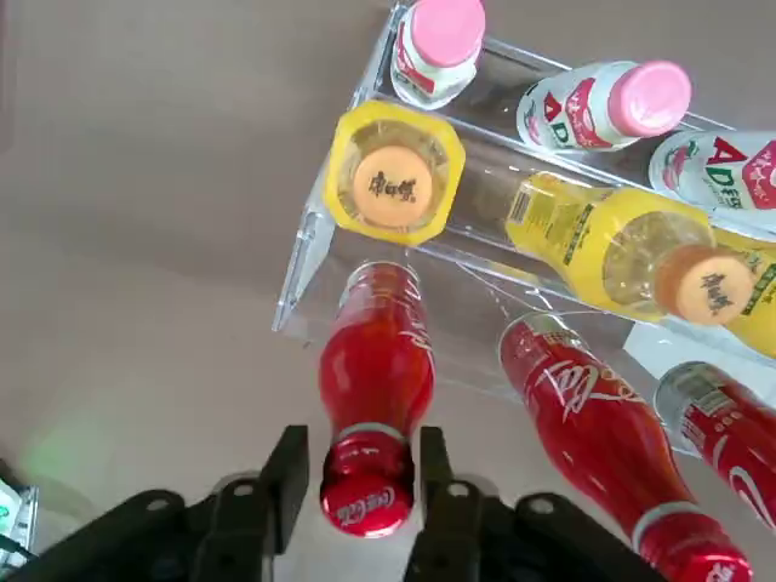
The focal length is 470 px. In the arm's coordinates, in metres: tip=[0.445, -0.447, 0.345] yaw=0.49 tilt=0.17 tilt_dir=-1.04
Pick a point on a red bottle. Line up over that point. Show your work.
Red bottle: at (377, 352)
Where the gripper would land: (365, 450)
Error right in the picture ≈ 0.004 m
Error up in the picture ≈ 0.022 m
Picture right, in the arm's axes = (cos(yaw), sin(yaw)) = (cos(0.49), sin(0.49)) = (0.882, 0.471)
Picture up, in the arm's axes = (-sin(yaw), cos(yaw)) = (-0.471, 0.882)
Move = error right × picture right + error up × picture up = 0.004 × (0.882, 0.471) + 0.022 × (-0.471, 0.882) = (-0.007, 0.021) m
Target = tip + move = (0.445, -0.447) + (-0.007, 0.021) = (0.438, -0.426) m
Distance to move = √((-0.007)² + 0.021²) = 0.022 m
Lined up to begin with (within 0.02 m)? 0.022 ≥ 0.02, so no
